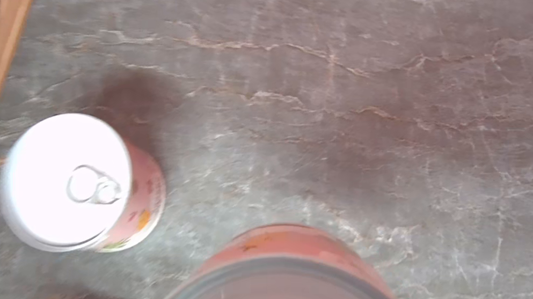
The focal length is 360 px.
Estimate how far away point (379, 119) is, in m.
0.273
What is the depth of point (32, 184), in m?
0.211
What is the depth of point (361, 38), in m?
0.283
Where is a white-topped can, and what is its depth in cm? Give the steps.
Location: (82, 195)
Opposite edges: (82, 114), (82, 249)
Apparent size = 249 - 114 = 135 px
Physical size ≈ 7.4 cm
Depth = focal length × physical size / apparent size = 360 × 7.4 / 135 = 19.7 cm
